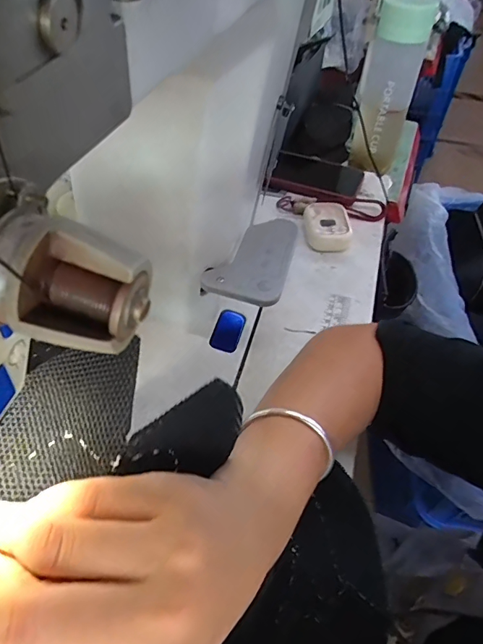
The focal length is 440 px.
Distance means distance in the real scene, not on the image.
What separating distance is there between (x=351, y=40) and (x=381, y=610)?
1100 millimetres

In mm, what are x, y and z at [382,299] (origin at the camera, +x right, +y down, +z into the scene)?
(166, -26, 521)

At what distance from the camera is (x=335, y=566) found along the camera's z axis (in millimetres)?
296

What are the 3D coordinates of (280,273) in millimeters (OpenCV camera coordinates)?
(34, -43, 394)

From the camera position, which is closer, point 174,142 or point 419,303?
point 174,142

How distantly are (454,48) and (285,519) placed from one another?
1609mm

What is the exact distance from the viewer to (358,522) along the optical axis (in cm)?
31.7

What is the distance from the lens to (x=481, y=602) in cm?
24.2

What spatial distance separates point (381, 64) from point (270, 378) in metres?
0.47

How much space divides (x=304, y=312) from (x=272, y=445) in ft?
0.87

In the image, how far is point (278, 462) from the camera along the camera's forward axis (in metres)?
0.23

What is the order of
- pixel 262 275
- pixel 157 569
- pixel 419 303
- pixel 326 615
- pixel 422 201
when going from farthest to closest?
1. pixel 422 201
2. pixel 419 303
3. pixel 262 275
4. pixel 326 615
5. pixel 157 569

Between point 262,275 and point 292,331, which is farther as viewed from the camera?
point 292,331

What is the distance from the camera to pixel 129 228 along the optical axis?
1.192 feet

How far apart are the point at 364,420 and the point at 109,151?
25.9 centimetres

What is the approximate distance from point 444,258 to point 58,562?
0.77 metres

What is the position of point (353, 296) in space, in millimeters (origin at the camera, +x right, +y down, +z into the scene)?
(127, -29, 502)

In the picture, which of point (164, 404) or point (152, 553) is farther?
point (164, 404)

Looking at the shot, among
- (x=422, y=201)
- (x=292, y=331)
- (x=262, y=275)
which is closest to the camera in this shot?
(x=262, y=275)

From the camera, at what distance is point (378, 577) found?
29.6 cm

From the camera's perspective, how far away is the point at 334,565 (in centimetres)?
29.6

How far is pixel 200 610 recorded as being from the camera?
0.466ft

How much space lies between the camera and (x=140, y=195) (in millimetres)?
334
